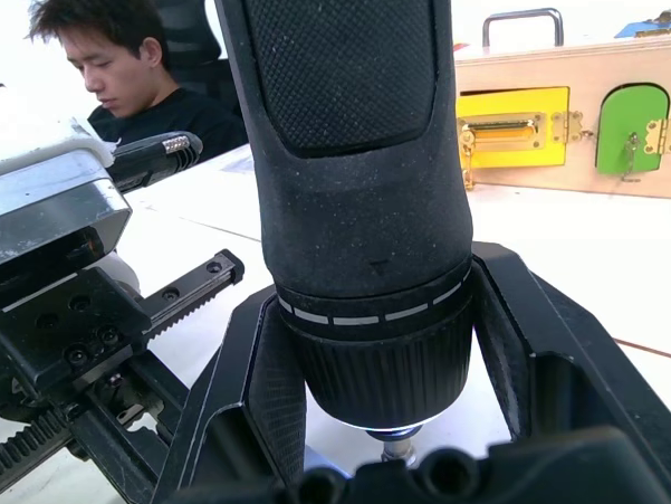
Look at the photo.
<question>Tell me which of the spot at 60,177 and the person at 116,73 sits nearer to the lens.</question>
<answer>spot at 60,177</answer>
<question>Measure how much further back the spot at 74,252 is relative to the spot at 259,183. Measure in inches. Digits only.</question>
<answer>2</answer>
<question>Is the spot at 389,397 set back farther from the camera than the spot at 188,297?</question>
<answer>no</answer>
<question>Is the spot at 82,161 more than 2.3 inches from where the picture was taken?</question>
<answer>yes</answer>
